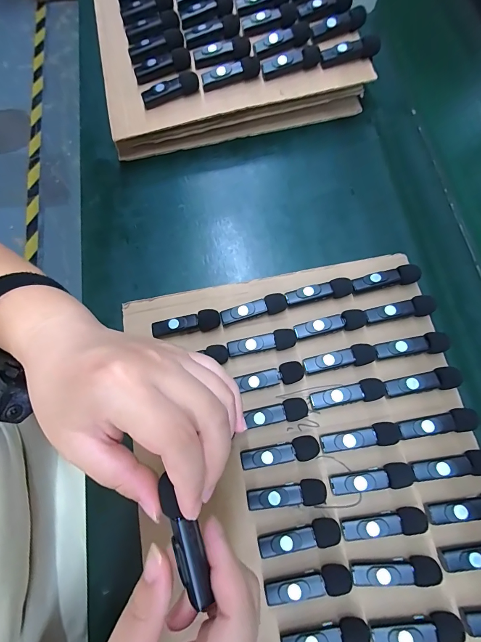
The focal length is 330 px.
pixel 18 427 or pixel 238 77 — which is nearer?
pixel 18 427

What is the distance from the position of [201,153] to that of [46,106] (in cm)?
143.6

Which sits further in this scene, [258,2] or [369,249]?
[258,2]

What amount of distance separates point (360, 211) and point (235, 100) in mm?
183

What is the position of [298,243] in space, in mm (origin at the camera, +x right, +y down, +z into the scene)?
(63, -83, 351)

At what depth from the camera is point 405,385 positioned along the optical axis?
286 mm

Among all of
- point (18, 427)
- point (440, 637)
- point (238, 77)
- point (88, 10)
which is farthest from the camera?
point (88, 10)

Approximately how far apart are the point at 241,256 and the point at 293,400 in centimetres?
16.1

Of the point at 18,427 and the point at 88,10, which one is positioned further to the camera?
the point at 88,10

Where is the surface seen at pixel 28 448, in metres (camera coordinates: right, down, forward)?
(-0.202, 0.122, 0.312)

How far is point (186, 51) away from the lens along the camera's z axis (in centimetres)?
37.4

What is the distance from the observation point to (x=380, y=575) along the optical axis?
246 mm

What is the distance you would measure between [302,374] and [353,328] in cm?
6.6

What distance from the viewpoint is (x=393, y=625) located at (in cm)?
23.9

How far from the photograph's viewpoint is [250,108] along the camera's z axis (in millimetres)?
359

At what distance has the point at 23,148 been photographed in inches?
51.51

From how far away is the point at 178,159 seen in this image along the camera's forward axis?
39.7cm

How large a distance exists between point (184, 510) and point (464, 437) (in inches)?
9.91

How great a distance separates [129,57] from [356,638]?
59.9cm

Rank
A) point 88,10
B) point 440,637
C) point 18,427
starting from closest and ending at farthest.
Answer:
1. point 440,637
2. point 18,427
3. point 88,10

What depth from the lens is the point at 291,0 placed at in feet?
1.242

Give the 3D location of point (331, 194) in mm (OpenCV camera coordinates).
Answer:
(103, -143, 369)

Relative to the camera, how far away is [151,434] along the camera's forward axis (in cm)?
14.4
